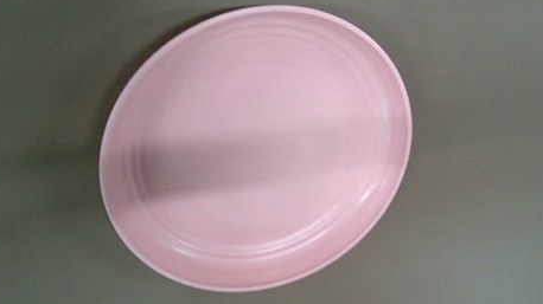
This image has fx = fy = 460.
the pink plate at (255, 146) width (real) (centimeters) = 19.4
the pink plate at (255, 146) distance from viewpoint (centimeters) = 30.1
